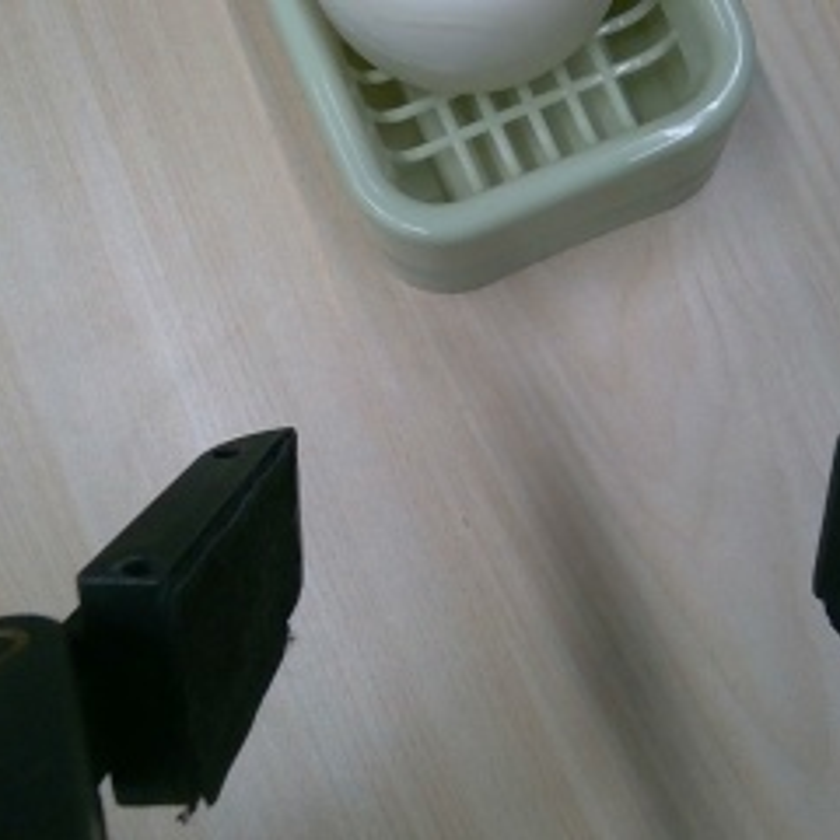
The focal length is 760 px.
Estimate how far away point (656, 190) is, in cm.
16.0
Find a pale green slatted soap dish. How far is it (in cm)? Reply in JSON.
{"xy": [439, 152], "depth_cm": 16.3}
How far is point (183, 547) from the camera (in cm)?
6.9
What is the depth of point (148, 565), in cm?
6.7
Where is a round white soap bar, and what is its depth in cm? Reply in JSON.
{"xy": [456, 43], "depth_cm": 13.6}
